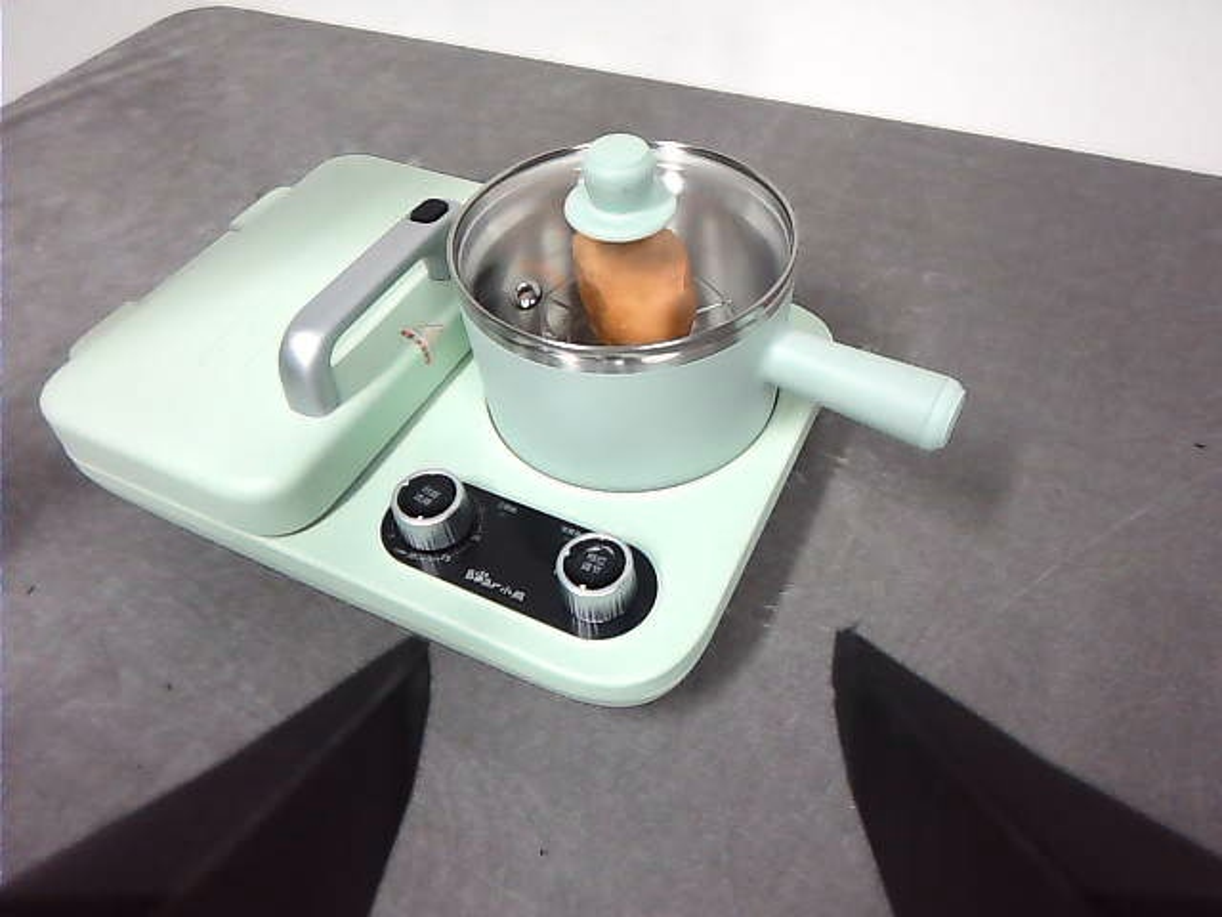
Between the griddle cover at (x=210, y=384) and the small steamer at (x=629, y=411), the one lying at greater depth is the griddle cover.
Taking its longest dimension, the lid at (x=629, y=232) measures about 0.15 m.
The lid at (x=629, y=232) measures 0.10 m across.
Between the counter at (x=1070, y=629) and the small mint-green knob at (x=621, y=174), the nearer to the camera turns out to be the small mint-green knob.
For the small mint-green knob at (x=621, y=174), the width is 0.04 m.
